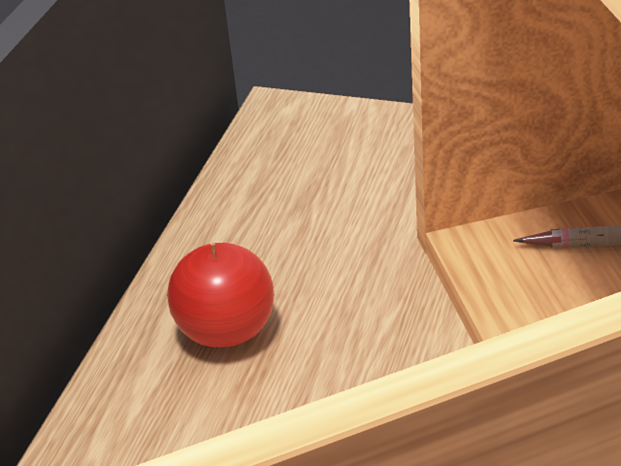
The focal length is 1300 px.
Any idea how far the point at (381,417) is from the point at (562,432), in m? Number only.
0.058
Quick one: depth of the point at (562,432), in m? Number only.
0.338
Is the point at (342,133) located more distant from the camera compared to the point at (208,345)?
yes
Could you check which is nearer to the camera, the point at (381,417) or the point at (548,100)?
point at (381,417)
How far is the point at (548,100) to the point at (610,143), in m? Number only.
0.062
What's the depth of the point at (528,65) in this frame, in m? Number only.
0.777
